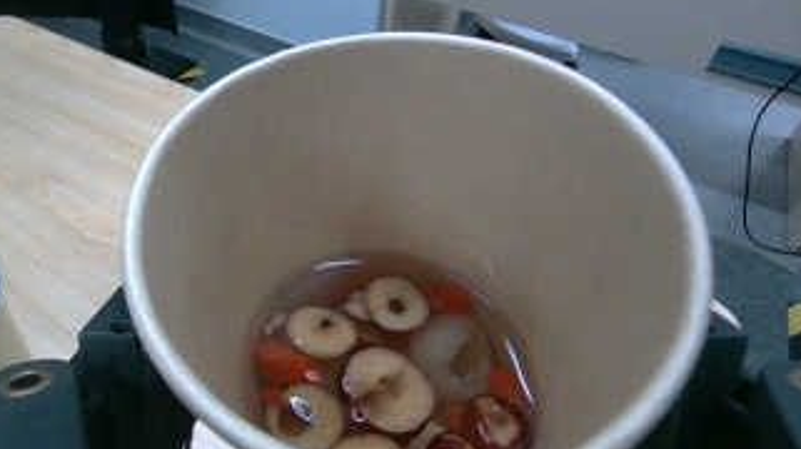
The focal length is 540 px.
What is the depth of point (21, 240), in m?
0.39
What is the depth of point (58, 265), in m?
0.37
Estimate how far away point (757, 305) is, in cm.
116.4
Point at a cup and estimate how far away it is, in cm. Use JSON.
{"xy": [417, 298], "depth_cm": 13.2}
